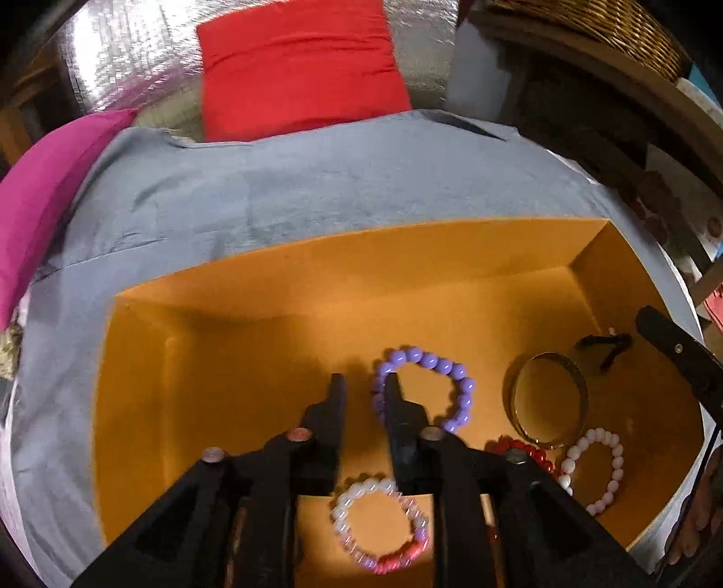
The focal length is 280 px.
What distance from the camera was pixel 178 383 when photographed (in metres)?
0.156

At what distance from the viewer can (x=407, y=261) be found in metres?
0.156

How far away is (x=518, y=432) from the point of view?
13.1 centimetres

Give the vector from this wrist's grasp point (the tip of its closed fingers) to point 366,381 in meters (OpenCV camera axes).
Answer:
(0.003, 0.006, 0.025)

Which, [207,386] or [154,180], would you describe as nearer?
[207,386]

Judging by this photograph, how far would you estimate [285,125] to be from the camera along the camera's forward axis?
380mm

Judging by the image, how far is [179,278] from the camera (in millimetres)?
129

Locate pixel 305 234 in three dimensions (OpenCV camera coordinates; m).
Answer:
(-0.045, -0.062, 0.219)

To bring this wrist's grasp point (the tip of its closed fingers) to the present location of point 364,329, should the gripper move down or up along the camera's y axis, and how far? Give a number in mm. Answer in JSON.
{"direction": "up", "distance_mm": 23}

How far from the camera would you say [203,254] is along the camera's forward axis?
0.708 ft

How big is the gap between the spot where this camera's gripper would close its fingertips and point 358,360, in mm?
33

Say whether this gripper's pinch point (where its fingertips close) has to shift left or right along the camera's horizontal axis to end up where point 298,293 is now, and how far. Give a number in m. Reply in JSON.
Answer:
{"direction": "left", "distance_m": 0.037}

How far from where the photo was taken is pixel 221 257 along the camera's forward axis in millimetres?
211

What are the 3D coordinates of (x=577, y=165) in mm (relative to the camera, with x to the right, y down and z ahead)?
(376, -251, 322)

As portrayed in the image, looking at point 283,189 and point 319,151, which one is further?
point 319,151

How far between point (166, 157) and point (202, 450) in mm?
377

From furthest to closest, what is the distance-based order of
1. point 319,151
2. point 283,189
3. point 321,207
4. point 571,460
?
1. point 319,151
2. point 283,189
3. point 321,207
4. point 571,460

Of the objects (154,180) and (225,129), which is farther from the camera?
(225,129)

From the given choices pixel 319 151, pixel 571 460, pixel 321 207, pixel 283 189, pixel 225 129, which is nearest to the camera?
pixel 571 460

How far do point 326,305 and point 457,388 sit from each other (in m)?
0.096

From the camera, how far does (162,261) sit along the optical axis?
0.717 feet

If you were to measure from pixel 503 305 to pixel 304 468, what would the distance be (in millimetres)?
168

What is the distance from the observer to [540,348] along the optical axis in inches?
6.22

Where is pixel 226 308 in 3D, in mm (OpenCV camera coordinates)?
(-85, -1, 160)

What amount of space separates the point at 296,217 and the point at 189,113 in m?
0.621

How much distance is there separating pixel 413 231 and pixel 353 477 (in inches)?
5.18

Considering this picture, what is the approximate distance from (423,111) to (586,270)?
36.1cm
